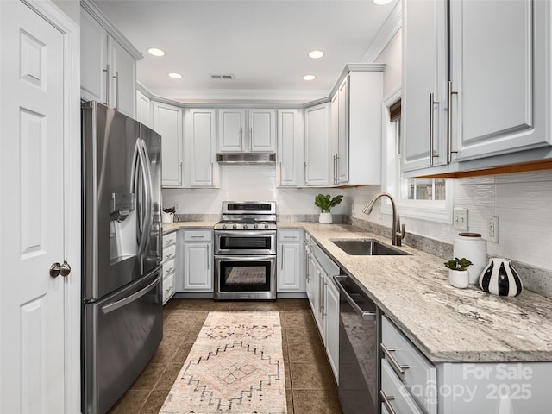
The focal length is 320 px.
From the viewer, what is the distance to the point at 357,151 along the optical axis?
2918mm

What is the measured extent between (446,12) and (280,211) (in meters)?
3.44

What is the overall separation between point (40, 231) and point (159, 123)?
9.15 feet

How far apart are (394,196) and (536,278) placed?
1.61 meters

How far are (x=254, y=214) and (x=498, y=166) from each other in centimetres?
354

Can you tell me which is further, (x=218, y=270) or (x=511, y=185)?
(x=218, y=270)

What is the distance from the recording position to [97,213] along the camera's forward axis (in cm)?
169

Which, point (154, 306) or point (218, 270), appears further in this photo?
point (218, 270)

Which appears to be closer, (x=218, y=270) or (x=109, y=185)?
(x=109, y=185)

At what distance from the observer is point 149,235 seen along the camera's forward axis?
2.27 m

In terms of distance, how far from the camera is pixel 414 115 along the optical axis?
148 centimetres

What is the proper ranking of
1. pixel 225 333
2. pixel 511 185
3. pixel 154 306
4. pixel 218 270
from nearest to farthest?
pixel 511 185
pixel 154 306
pixel 225 333
pixel 218 270

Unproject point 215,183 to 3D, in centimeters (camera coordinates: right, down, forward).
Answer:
(-80, -31, 421)

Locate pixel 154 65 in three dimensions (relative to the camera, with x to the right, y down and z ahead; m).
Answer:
(-1.34, -1.56, 3.52)

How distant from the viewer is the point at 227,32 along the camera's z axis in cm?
280

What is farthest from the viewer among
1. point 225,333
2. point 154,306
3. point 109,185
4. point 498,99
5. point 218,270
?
point 218,270

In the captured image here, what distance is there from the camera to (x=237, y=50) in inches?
124

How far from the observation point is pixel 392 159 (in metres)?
2.80

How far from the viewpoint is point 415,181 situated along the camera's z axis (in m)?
2.45

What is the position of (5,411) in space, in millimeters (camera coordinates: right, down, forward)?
(-1037, 786, 1222)

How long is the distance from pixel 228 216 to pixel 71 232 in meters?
2.83

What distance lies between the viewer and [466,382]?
0.75m

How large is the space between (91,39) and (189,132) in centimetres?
223
